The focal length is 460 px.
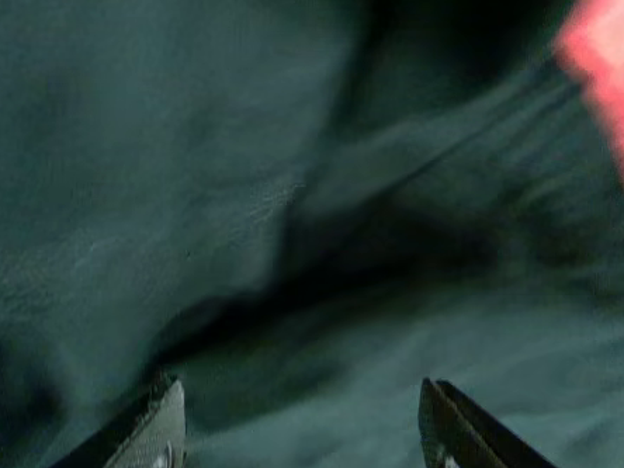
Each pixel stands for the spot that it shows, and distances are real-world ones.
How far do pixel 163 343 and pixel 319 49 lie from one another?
115 mm

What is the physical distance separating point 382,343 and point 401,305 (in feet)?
0.053

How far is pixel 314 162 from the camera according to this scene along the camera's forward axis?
6.38 inches

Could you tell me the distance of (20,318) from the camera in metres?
0.145

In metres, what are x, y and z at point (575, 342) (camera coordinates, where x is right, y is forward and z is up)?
(0.114, 0.196, -0.047)

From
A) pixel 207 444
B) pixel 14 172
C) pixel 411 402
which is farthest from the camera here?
pixel 411 402

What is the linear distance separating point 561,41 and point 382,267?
109mm

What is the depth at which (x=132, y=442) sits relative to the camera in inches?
2.58

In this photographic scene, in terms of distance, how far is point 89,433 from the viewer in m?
0.156

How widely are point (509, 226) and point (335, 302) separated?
80 mm

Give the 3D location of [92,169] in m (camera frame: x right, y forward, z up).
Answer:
(-0.069, 0.143, 0.020)

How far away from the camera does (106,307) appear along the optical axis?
15.1 centimetres

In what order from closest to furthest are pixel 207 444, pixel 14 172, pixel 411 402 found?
pixel 14 172
pixel 207 444
pixel 411 402

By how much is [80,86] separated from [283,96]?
63 millimetres

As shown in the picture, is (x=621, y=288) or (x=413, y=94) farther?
(x=621, y=288)

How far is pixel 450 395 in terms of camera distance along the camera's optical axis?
0.082 meters

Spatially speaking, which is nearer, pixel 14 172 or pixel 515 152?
pixel 14 172

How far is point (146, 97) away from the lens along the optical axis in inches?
5.67

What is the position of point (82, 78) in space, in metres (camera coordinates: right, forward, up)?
(-0.070, 0.138, 0.048)

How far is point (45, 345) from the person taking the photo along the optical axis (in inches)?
5.83

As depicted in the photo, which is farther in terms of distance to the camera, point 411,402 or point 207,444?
point 411,402

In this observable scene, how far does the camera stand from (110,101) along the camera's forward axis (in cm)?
14.1

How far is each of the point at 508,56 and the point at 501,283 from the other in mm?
88
